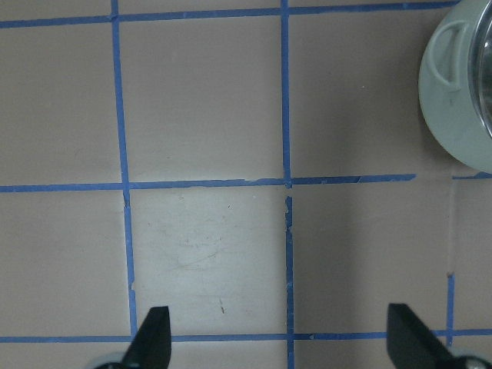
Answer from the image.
- How far ahead of the fingertips, in the direction they point, is the pot handle located at 451,84, in centimetres?
- About 24.4 centimetres along the axis.
- Test item: indicate whether the pot handle located at 451,84 is located left or right of the gripper.
- For the pot handle located at 451,84, it's right.
- State the up/down offset of the pot handle located at 451,84 from the gripper's pointing line in the gripper's own frame. In centimetres, please.
- Nudge it 14.1 centimetres up.
